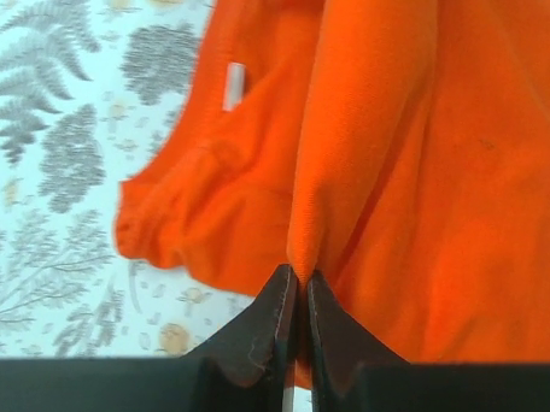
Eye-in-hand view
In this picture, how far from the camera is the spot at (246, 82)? Around 11.1in
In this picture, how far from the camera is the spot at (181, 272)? Around 11.2in
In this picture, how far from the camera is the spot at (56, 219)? Around 12.7in
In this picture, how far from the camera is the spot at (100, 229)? Around 12.2in
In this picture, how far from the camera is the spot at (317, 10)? Around 10.8in
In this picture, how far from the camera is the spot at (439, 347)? Around 6.9in
